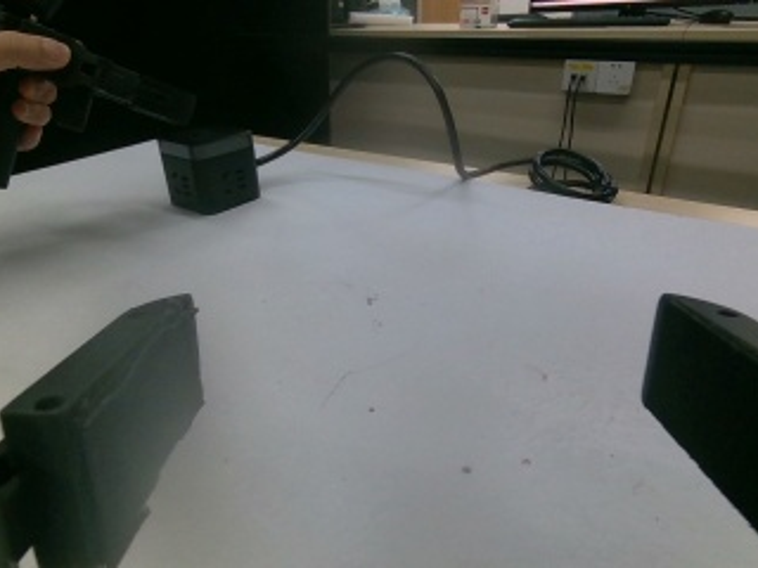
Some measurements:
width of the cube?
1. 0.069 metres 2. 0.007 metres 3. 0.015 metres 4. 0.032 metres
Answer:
1. 0.069 metres
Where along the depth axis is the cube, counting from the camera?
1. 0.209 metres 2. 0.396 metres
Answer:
2. 0.396 metres
